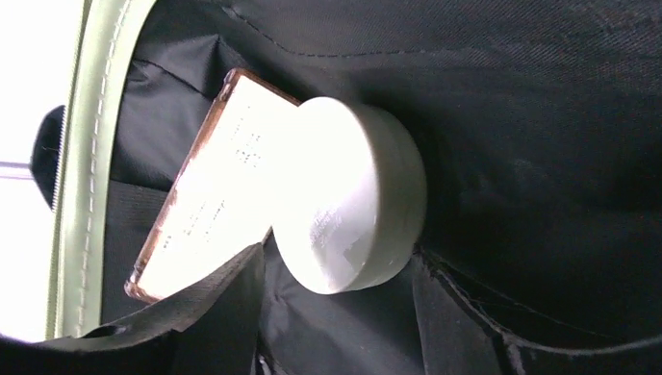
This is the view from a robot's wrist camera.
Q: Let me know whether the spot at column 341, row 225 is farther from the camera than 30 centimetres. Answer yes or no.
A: no
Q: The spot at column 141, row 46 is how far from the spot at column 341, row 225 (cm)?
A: 12.4 centimetres
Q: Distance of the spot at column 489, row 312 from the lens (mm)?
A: 82 millimetres
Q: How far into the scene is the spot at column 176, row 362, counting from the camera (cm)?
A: 6.7 centimetres
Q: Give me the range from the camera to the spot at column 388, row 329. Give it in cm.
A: 16.1 centimetres
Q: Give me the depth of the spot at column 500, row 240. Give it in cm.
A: 12.8 centimetres
